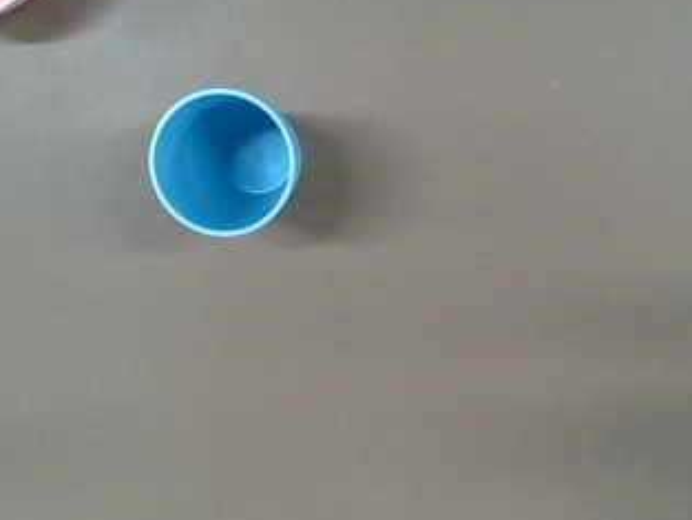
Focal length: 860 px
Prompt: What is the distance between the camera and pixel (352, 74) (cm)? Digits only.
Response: 55.3

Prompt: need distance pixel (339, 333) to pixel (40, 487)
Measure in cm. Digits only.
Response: 24.0

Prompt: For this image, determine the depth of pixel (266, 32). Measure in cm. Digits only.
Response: 55.3

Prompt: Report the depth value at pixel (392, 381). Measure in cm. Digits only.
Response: 58.2

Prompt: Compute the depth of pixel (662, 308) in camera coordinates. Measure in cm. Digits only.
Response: 56.1

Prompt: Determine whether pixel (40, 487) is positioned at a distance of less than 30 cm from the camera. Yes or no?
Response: No.

